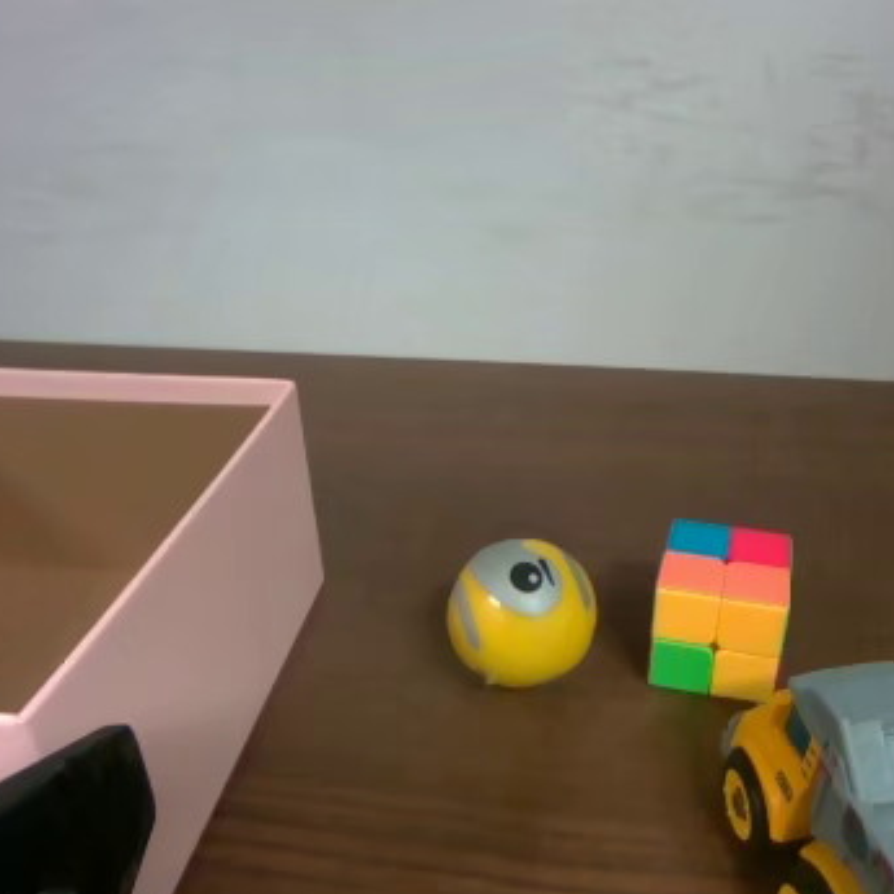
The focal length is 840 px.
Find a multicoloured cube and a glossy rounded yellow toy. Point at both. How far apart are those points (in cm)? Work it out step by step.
Multicoloured cube: pixel (726, 566), depth ≈ 32.7 cm
Glossy rounded yellow toy: pixel (524, 597), depth ≈ 30.6 cm
Gap across the image ≈ 7.8 cm
Depth gap = 32.7 - 30.6 = 2.1 cm
Distance = sqrt(gap across the image^2 + depth gap^2) = sqrt(7.8^2 + 2.1^2) = 8.1 cm
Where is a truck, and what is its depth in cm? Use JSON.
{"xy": [864, 778], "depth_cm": 21.7}
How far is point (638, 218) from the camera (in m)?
0.57
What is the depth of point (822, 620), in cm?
37.7
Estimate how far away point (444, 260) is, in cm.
59.4
